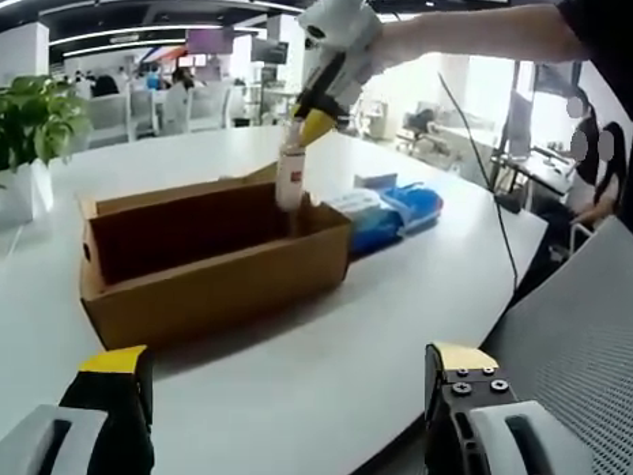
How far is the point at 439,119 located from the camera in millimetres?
4208

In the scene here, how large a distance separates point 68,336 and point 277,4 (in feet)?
21.583

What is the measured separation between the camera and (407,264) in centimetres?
42.9

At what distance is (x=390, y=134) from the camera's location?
193.80 inches

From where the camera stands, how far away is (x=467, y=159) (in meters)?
2.326

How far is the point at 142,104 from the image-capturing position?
236.6cm

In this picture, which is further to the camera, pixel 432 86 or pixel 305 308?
pixel 432 86

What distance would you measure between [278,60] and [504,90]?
3691 mm

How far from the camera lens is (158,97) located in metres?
2.491

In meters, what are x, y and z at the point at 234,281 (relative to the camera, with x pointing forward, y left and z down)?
(0.255, 0.074, 0.040)

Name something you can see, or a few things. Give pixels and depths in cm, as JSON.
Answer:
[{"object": "white round bench", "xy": [245, 413], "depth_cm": 20.9}]

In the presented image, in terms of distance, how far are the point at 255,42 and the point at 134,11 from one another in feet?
11.306

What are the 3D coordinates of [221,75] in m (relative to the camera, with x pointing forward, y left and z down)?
(3.056, 1.149, -2.028)

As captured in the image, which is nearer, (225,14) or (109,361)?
(109,361)

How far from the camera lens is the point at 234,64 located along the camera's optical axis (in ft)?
15.710

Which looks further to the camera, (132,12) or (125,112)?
(132,12)

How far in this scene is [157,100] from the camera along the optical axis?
249.0 centimetres

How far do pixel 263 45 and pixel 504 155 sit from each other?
361.3 cm
